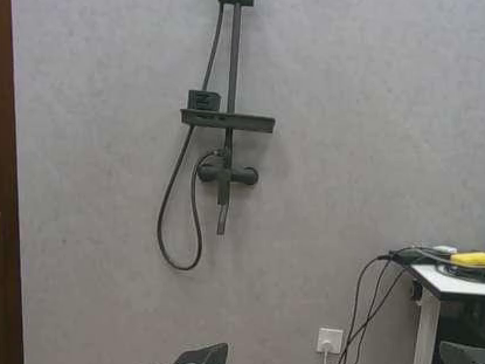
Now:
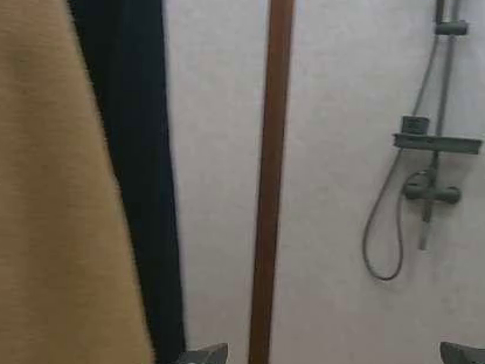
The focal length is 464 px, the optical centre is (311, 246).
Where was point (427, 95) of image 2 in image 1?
[215, 68]
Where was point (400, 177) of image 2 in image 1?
[193, 157]
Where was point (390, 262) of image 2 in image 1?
[189, 250]
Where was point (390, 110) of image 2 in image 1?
[177, 83]
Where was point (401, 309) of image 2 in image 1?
[204, 299]
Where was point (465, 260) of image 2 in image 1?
[266, 243]
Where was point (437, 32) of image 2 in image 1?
[222, 0]
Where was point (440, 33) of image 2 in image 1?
[224, 1]
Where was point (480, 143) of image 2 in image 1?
[274, 121]
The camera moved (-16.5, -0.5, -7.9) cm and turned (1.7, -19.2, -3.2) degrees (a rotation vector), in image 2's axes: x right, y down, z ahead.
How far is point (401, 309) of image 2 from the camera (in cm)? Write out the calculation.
In image 1: (204, 299)
Lens distortion: small
Corrected for the turn = (204, 299) rotated by (-1.7, 19.2, 3.2) degrees = (358, 310)
Disparity in x = 358 − 401 = -43 px
Pixels from centre = 358 − 311 = 47 px
Depth = (focal length × move right − pixels from centre × move ahead) / disparity = (464 × (-16.5) − 47 × (-7.9)) / (-43) = (-7656 − (-371.3)) / (-43) = -7284.7 / (-43) = 169.4 cm
